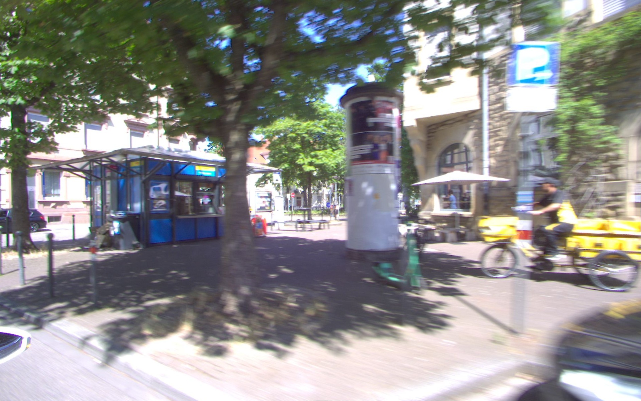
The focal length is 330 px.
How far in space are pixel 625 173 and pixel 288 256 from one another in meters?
8.08

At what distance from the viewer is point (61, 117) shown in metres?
10.1

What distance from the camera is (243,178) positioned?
4.07m

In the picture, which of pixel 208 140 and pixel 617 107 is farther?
pixel 617 107

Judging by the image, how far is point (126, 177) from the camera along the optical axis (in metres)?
11.0

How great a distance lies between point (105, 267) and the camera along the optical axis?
7505 millimetres

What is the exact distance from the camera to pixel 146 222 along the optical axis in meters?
9.97

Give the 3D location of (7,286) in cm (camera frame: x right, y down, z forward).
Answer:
(-593, 145, 620)

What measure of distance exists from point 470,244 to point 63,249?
40.0ft

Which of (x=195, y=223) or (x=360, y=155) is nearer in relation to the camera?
(x=360, y=155)

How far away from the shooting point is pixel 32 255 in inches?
332

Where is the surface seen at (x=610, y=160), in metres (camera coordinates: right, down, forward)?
(6.80, -1.04, 7.71)

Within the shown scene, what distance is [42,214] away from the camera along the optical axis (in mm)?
19630

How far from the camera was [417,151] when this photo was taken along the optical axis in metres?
13.1

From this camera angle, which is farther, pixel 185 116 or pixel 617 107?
pixel 617 107

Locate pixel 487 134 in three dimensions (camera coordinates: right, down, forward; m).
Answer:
(5.44, -2.27, 10.67)

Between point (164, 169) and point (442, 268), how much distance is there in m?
8.79

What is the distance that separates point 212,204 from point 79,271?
637cm

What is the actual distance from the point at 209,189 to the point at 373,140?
286 inches

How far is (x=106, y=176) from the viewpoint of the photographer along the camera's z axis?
10641 mm

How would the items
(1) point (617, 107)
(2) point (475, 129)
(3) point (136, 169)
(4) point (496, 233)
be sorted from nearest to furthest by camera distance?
(4) point (496, 233) → (1) point (617, 107) → (3) point (136, 169) → (2) point (475, 129)

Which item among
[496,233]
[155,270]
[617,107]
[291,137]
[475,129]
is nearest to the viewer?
[496,233]

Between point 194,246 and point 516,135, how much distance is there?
10395mm
